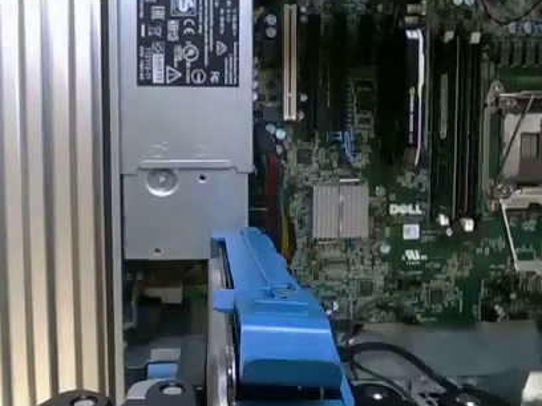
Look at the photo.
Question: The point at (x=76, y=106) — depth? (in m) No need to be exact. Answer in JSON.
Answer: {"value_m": 0.41}

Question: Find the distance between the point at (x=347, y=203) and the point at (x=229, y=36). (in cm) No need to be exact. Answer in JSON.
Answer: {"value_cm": 19}

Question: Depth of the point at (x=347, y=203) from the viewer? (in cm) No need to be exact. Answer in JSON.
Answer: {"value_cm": 41}

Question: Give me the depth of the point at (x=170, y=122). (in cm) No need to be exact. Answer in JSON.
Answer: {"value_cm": 25}

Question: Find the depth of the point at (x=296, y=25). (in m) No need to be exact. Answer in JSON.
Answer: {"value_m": 0.40}

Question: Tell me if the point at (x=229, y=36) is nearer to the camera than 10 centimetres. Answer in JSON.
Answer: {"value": false}

